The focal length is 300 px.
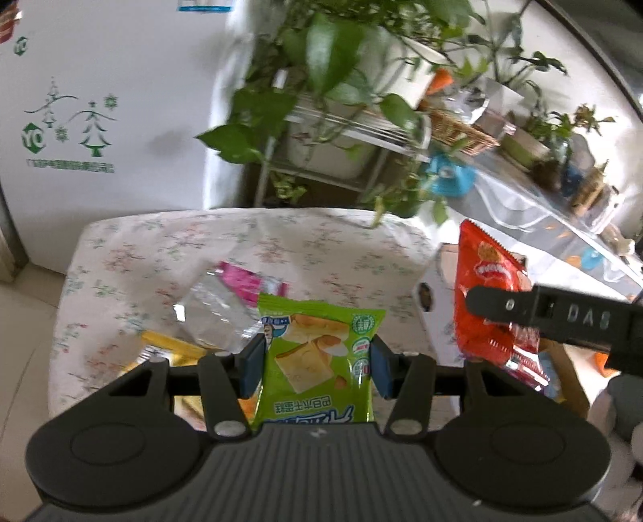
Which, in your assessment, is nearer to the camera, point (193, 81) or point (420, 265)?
point (193, 81)

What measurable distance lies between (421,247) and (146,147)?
46.2 centimetres

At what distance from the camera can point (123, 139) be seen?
0.316 meters

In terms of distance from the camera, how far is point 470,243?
0.188 m

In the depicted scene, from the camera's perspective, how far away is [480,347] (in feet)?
0.496

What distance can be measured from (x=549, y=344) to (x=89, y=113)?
0.737m

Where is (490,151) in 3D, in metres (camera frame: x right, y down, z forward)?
(0.472, -0.325, 0.675)

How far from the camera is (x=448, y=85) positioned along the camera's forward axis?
0.444m

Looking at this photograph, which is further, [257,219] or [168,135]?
[257,219]

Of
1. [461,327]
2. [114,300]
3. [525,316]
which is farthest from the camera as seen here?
[114,300]

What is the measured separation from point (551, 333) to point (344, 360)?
9.1 cm

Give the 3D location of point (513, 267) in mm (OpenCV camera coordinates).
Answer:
(140, -2, 183)

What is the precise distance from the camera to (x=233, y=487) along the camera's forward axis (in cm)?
4.1

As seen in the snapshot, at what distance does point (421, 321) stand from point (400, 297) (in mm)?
43

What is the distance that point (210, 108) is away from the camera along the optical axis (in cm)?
30.3

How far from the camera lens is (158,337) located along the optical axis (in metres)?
0.253

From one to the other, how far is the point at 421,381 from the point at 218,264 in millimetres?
314

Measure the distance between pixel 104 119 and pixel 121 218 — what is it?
0.148 m

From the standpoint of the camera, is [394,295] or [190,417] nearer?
[190,417]

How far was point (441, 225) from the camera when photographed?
1.901 feet

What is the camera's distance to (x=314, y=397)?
0.117 meters

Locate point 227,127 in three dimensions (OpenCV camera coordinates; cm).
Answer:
(-9.9, -15.6, 29.0)

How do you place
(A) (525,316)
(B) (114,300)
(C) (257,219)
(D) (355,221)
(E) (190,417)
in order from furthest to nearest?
(D) (355,221)
(C) (257,219)
(B) (114,300)
(E) (190,417)
(A) (525,316)
